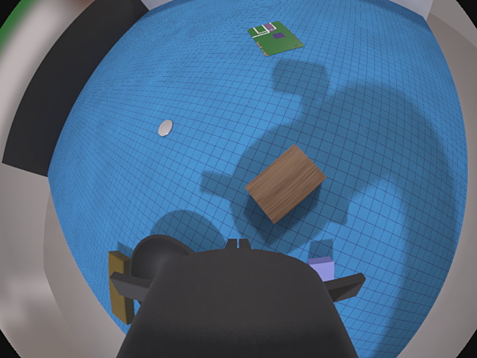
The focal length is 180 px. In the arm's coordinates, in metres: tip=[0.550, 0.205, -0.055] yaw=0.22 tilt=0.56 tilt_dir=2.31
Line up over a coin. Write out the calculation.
Coin: pixel (165, 128)
Going straight down, the gripper lands at: (248, 239)
Offset right in the image ≈ -0.100 m
Offset up in the image ≈ 0.119 m
Image right, in the arm's axes = (cos(yaw), sin(yaw)) = (cos(0.22), sin(0.22)) = (0.976, 0.218)
Image up, in the arm's axes = (-sin(yaw), cos(yaw)) = (-0.218, 0.976)
Move = offset right × image right + offset up × image up = -0.100 × (0.976, 0.218) + 0.119 × (-0.218, 0.976) = (-0.124, 0.094) m
New position = tip + move = (0.550, 0.205) + (-0.124, 0.094) = (0.426, 0.299) m
Length of the move = √((-0.124)² + 0.094²) = 0.156 m
Lined up already (within 0.02 m)? 0.156 ≥ 0.02, so no
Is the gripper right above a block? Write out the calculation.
Block: pixel (285, 183)
Going straight down, the gripper lands at: (248, 239)
Offset right in the image ≈ 0.031 m
Offset up in the image ≈ 0.041 m
Image right, in the arm's axes = (cos(yaw), sin(yaw)) = (cos(0.22), sin(0.22)) = (0.976, 0.218)
Image up, in the arm's axes = (-sin(yaw), cos(yaw)) = (-0.218, 0.976)
Move = offset right × image right + offset up × image up = 0.031 × (0.976, 0.218) + 0.041 × (-0.218, 0.976) = (0.021, 0.047) m
New position = tip + move = (0.550, 0.205) + (0.021, 0.047) = (0.571, 0.252) m
Length of the move = √(0.021² + 0.047²) = 0.051 m
Lined up (within 0.02 m)? 0.051 ≥ 0.02, so no
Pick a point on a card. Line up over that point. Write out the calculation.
Card: pixel (274, 38)
Going straight down, the gripper lands at: (248, 239)
Offset right in the image ≈ 0.040 m
Offset up in the image ≈ 0.241 m
Image right, in the arm's axes = (cos(yaw), sin(yaw)) = (cos(0.22), sin(0.22)) = (0.976, 0.218)
Image up, in the arm's axes = (-sin(yaw), cos(yaw)) = (-0.218, 0.976)
Move = offset right × image right + offset up × image up = 0.040 × (0.976, 0.218) + 0.241 × (-0.218, 0.976) = (-0.013, 0.244) m
New position = tip + move = (0.550, 0.205) + (-0.013, 0.244) = (0.537, 0.449) m
Length of the move = √((-0.013)² + 0.244²) = 0.244 m
Lined up already (within 0.02 m)? 0.244 ≥ 0.02, so no
